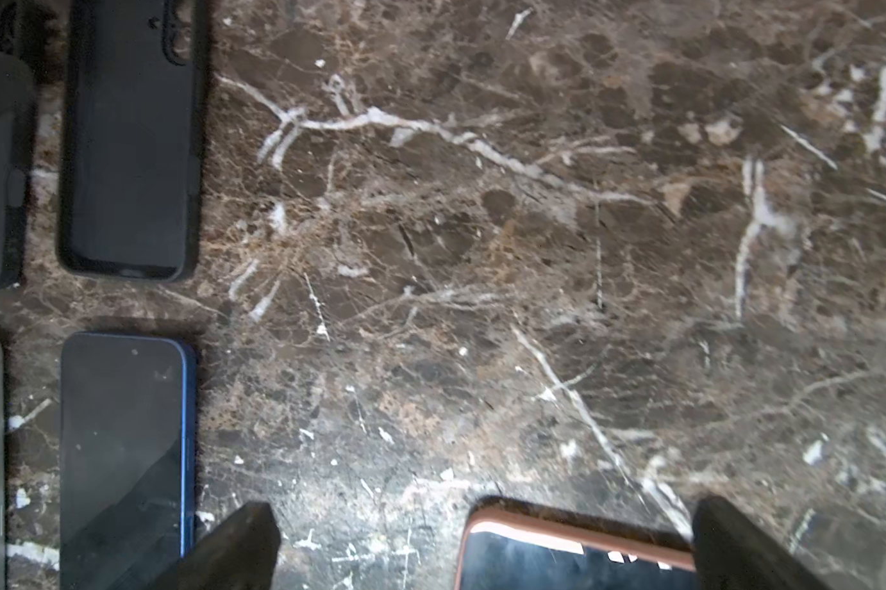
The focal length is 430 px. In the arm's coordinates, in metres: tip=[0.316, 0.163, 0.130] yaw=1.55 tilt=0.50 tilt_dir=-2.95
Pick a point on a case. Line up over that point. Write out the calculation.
Case: at (136, 77)
Where the gripper would land: (506, 391)
Error right in the picture ≈ -0.194 m
Error up in the picture ≈ 0.151 m
Picture right, in the arm's axes = (cos(yaw), sin(yaw)) = (cos(1.55), sin(1.55)) = (0.021, 1.000)
Picture up, in the arm's axes = (-sin(yaw), cos(yaw)) = (-1.000, 0.021)
Move = error right · picture right + error up · picture up = -0.194 · (0.021, 1.000) + 0.151 · (-1.000, 0.021) = (-0.155, -0.191) m
Target = tip + move = (0.316, 0.163) + (-0.155, -0.191) = (0.161, -0.028) m
Distance to move = √((-0.155)² + (-0.191)²) = 0.246 m
Lined up before moving (within 0.02 m)? 0.246 ≥ 0.02, so no
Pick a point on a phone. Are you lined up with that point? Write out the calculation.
Phone: at (127, 378)
Where the gripper would land: (506, 391)
Error right in the picture ≈ -0.192 m
Error up in the picture ≈ 0.005 m
Picture right, in the arm's axes = (cos(yaw), sin(yaw)) = (cos(1.55), sin(1.55)) = (0.021, 1.000)
Picture up, in the arm's axes = (-sin(yaw), cos(yaw)) = (-1.000, 0.021)
Move = error right · picture right + error up · picture up = -0.192 · (0.021, 1.000) + 0.005 · (-1.000, 0.021) = (-0.009, -0.192) m
Target = tip + move = (0.316, 0.163) + (-0.009, -0.192) = (0.307, -0.029) m
Distance to move = √((-0.009)² + (-0.192)²) = 0.192 m
Lined up (within 0.02 m)? 0.192 ≥ 0.02, so no
